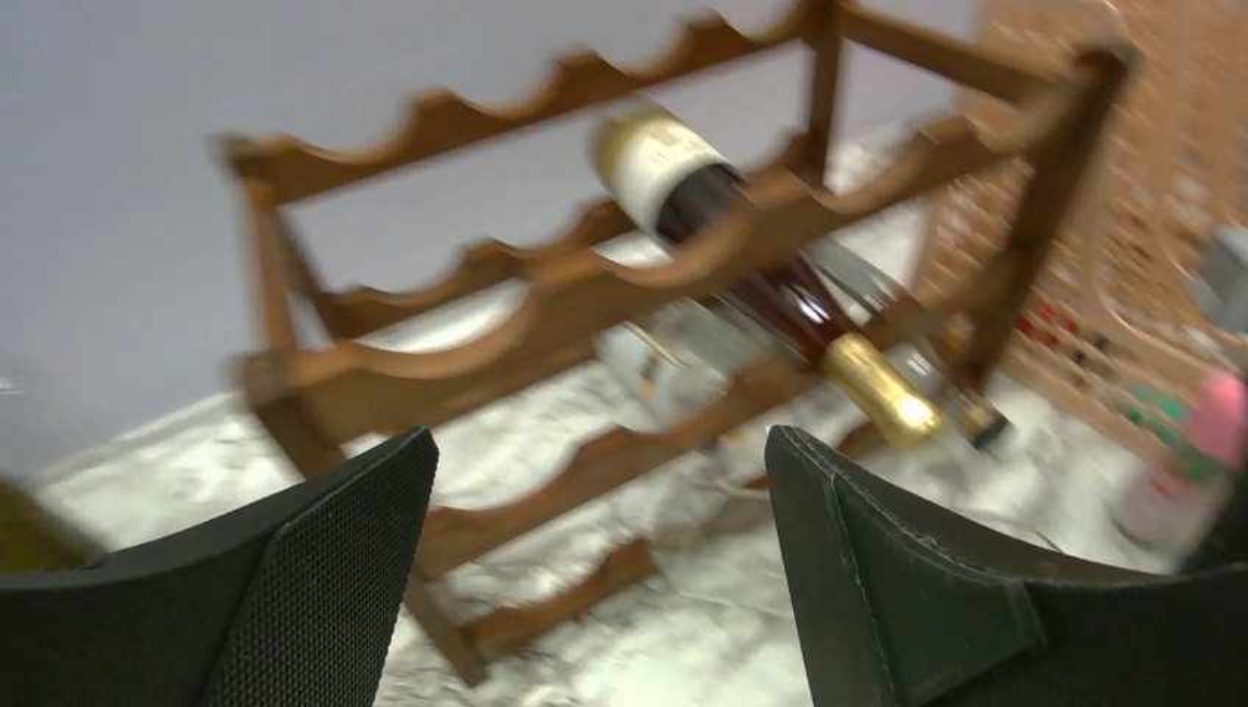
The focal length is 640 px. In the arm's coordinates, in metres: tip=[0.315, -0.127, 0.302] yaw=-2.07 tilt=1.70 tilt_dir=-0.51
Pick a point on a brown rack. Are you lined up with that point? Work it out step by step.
Brown rack: at (331, 394)
Going straight down, the gripper lands: below the image
Error right in the image: about -0.098 m
Error up in the image: about 0.056 m
Image right, in the arm's axes = (cos(yaw), sin(yaw)) = (cos(-2.07), sin(-2.07)) = (-0.479, -0.878)
Image up, in the arm's axes = (-sin(yaw), cos(yaw)) = (0.878, -0.479)
Move = error right * image right + error up * image up = -0.098 * (-0.479, -0.878) + 0.056 * (0.878, -0.479) = (0.096, 0.059) m
Target = tip + move = (0.315, -0.127) + (0.096, 0.059) = (0.411, -0.068) m
Distance to move = sqrt(0.096^2 + 0.059^2) = 0.113 m
Lined up (within 0.02 m)? 0.113 >= 0.02, so no
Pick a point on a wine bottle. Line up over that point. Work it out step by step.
Wine bottle: at (673, 183)
Going straight down, the gripper lands: below the image
Error right in the image: about 0.029 m
Error up in the image: about 0.291 m
Image right, in the arm's axes = (cos(yaw), sin(yaw)) = (cos(-2.07), sin(-2.07)) = (-0.479, -0.878)
Image up, in the arm's axes = (-sin(yaw), cos(yaw)) = (0.878, -0.479)
Move = error right * image right + error up * image up = 0.029 * (-0.479, -0.878) + 0.291 * (0.878, -0.479) = (0.242, -0.165) m
Target = tip + move = (0.315, -0.127) + (0.242, -0.165) = (0.557, -0.292) m
Distance to move = sqrt(0.242^2 + (-0.165)^2) = 0.293 m
Lined up before the move (within 0.02 m)? 0.293 >= 0.02, so no
